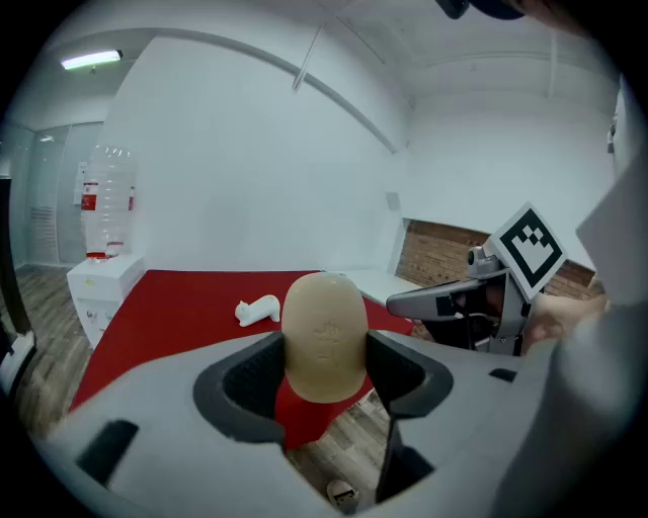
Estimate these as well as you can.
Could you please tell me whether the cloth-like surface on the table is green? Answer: No, the surface is red.
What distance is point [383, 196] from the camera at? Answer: ~1.52 m
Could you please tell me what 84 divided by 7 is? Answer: It is 12.
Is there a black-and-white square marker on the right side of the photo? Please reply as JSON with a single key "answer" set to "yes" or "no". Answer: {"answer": "yes"}
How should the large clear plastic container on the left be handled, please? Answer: Please grip it gently and keep it upright, as thin plastic can dent or tip over easily.
